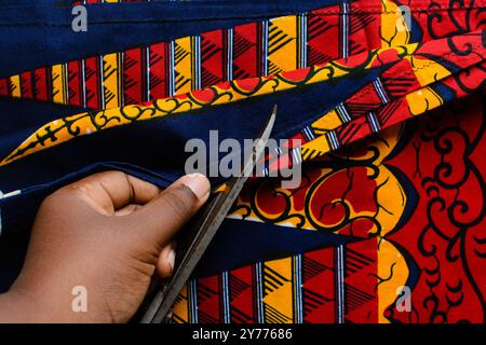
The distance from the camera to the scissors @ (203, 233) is 18.5 inches.
